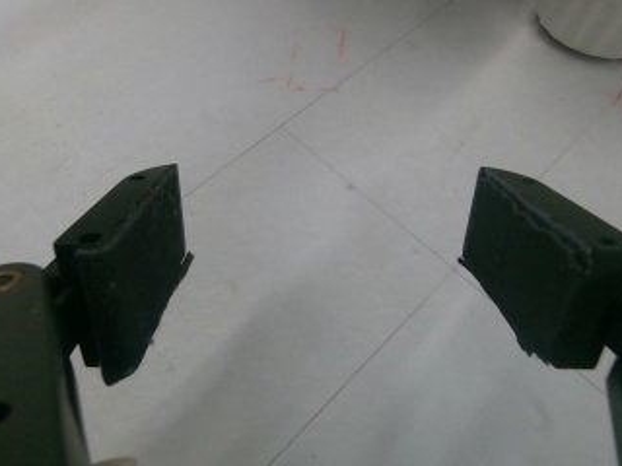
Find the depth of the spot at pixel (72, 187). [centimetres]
16.8 cm from the camera.
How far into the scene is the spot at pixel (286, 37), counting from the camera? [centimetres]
Maybe 20.8 cm.
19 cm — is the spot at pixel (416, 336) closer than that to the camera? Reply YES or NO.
YES
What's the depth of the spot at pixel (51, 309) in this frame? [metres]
It's 0.067 m away.
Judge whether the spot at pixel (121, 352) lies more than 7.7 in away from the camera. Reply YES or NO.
NO
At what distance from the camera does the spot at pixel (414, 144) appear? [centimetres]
Close to 17.9 cm.
